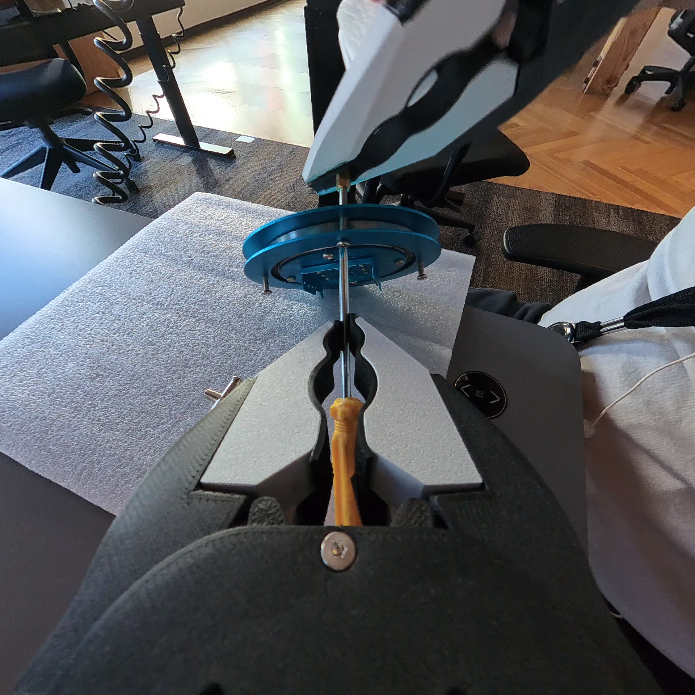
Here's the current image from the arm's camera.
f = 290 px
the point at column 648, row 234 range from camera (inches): 55.9
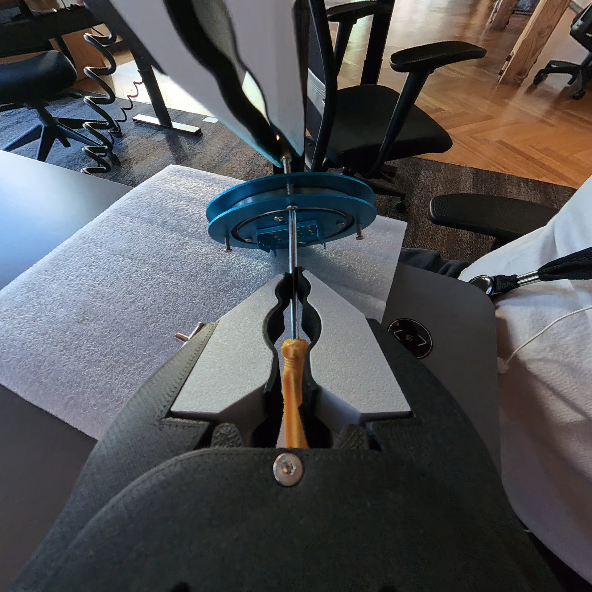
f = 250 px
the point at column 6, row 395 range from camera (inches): 6.8
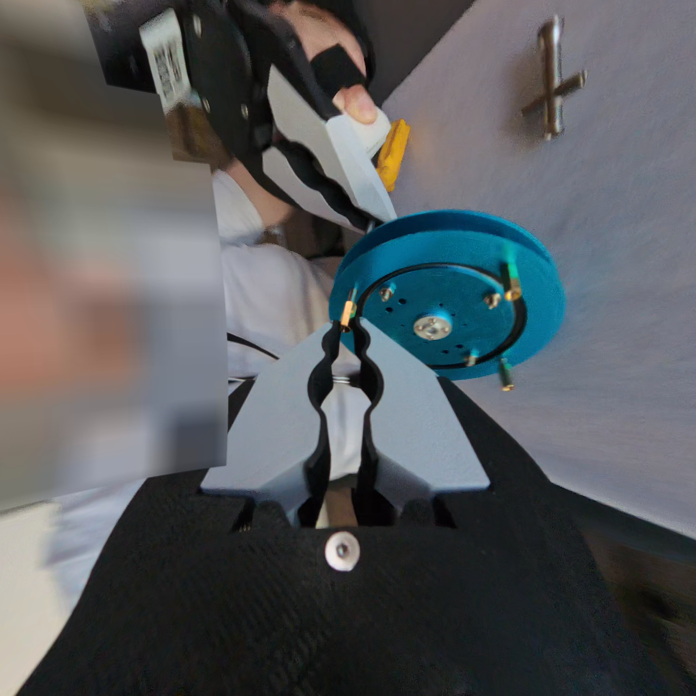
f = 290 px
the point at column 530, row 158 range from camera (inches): 6.2
